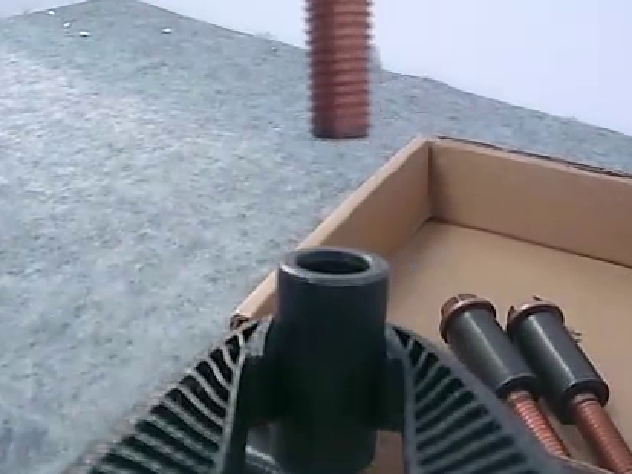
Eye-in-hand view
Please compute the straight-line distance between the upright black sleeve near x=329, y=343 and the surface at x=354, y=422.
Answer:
1.6 centimetres
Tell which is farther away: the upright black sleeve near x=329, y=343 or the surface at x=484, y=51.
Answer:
The surface at x=484, y=51
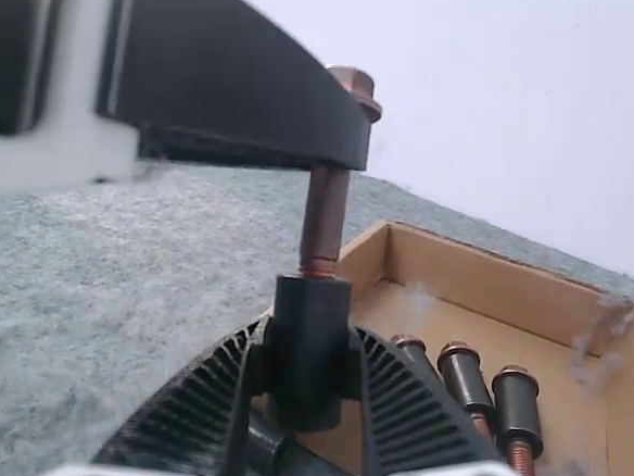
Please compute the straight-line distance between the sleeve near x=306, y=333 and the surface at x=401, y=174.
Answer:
43.7 centimetres
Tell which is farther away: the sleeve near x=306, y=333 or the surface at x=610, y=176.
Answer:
The surface at x=610, y=176
